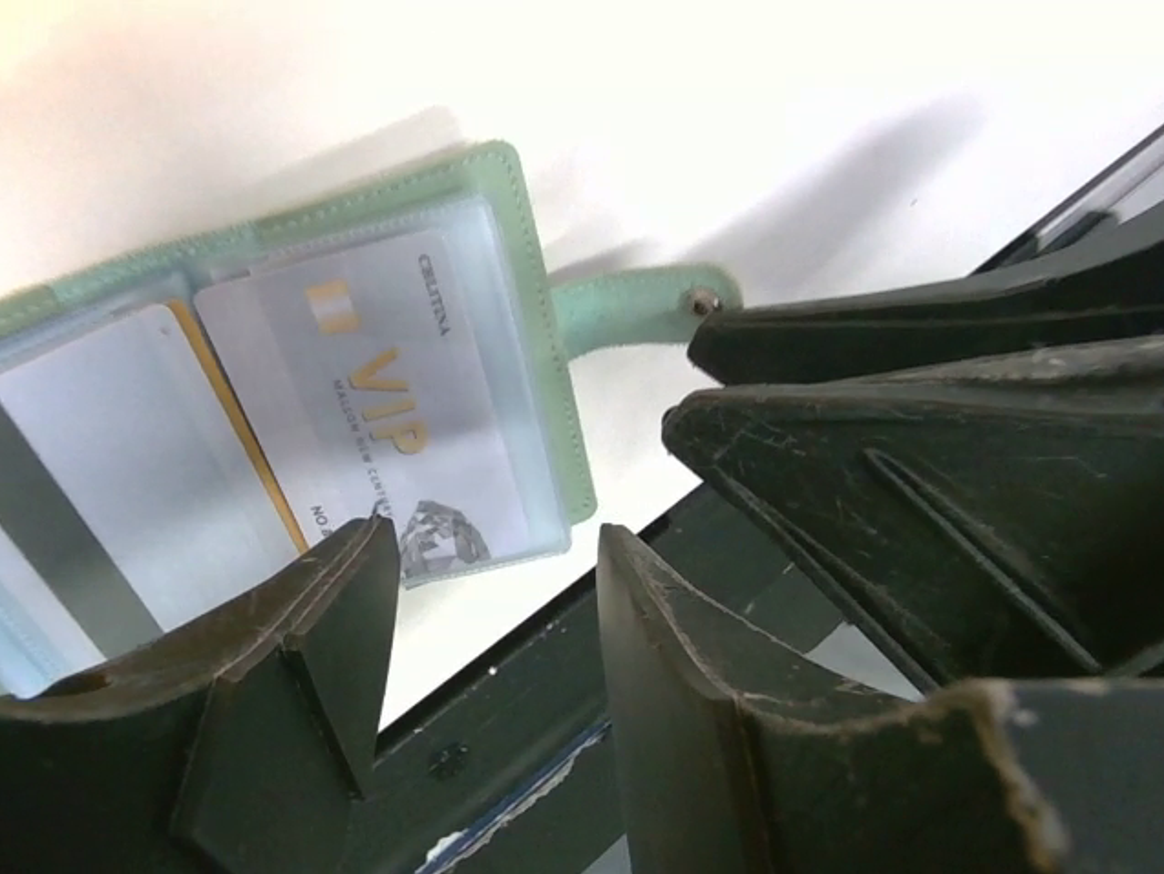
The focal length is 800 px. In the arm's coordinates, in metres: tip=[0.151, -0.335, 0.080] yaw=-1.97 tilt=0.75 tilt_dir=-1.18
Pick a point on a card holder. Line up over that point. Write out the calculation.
Card holder: pixel (48, 474)
Spot straight below the gripper: (385, 451)
Gap right in the picture ≈ -0.070 m
Gap up in the picture ≈ 0.006 m (as if seen from straight overhead; perspective puts the point's pixel below the landing spot)
Picture right, in the arm's axes = (cos(yaw), sin(yaw)) = (cos(-1.97), sin(-1.97)) = (-0.389, -0.921)
Picture up, in the arm's axes = (-sin(yaw), cos(yaw)) = (0.921, -0.389)
Move = gap right × picture right + gap up × picture up = -0.070 × (-0.389, -0.921) + 0.006 × (0.921, -0.389) = (0.033, 0.062) m
New position = tip + move = (0.151, -0.335) + (0.033, 0.062) = (0.184, -0.273) m
Length of the move = √(0.033² + 0.062²) = 0.070 m
Already lined up (within 0.02 m)? 0.070 ≥ 0.02, so no
